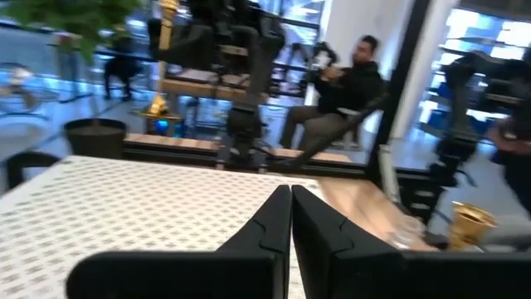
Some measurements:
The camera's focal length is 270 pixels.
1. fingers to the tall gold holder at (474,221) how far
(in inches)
8
